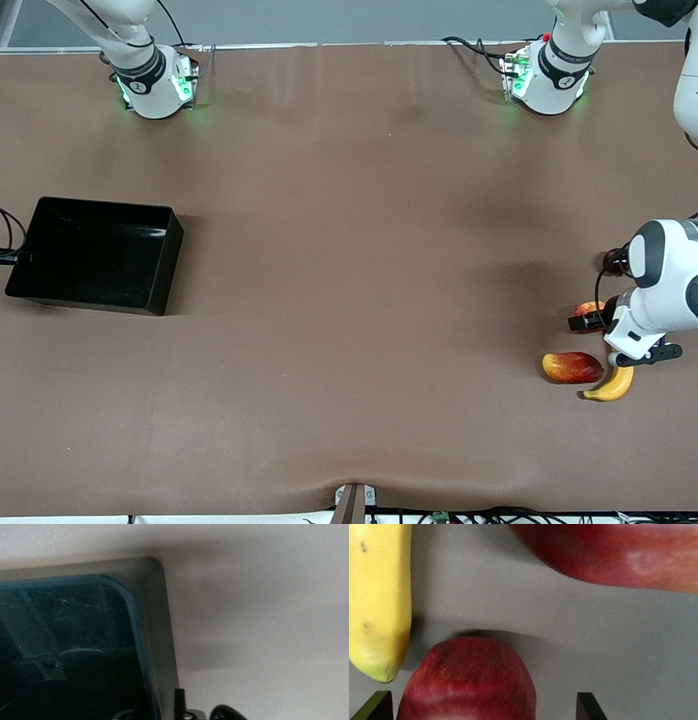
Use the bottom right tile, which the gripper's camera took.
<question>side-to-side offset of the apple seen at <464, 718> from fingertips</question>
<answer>0.6 centimetres to the left</answer>
